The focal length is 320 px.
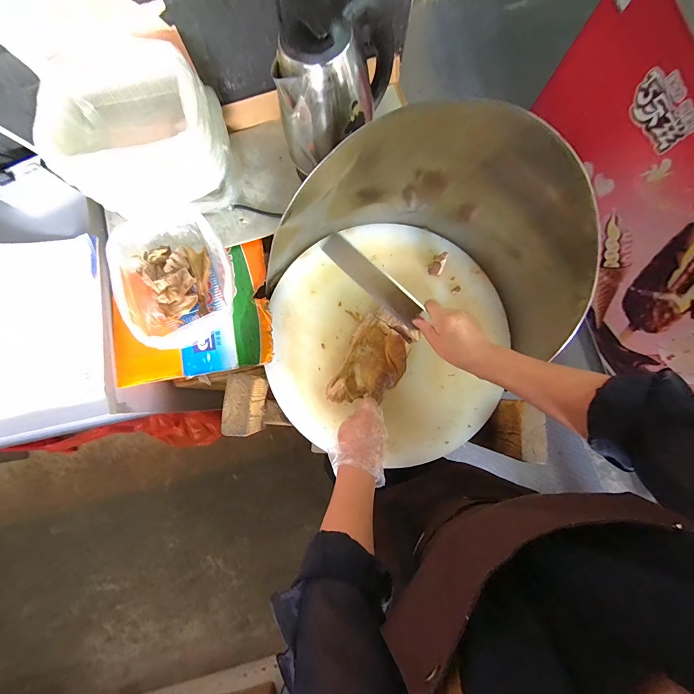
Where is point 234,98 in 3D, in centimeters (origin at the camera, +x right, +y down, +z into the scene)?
(-21.0, -46.3, 60.3)

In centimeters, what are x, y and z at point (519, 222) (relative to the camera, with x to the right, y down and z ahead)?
(41.0, -29.6, 76.8)

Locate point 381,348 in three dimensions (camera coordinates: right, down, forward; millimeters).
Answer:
(66, 2, 613)

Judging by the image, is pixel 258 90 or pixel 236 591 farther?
pixel 236 591

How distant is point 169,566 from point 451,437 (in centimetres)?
123.7

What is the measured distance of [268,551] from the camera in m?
1.25

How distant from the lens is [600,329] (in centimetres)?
132.1

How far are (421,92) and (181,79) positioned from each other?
5.360 feet

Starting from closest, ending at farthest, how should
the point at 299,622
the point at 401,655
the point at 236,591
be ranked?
the point at 401,655 < the point at 299,622 < the point at 236,591

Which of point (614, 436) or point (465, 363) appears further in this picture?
point (465, 363)

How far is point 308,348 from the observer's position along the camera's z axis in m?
0.63

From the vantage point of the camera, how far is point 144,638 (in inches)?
44.94

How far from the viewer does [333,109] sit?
47.5cm

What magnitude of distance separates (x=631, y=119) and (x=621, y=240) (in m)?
0.37

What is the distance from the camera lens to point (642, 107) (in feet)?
3.23

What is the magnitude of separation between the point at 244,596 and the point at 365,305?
4.088 feet

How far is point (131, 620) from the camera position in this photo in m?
1.15

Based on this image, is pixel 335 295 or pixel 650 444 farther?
pixel 335 295

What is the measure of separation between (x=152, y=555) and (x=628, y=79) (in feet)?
7.50

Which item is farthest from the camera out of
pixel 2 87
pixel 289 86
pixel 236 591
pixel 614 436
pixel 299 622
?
pixel 236 591

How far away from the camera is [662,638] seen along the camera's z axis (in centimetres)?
17.5

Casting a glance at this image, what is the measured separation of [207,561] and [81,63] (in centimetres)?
145.8

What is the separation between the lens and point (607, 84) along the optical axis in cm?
104.8
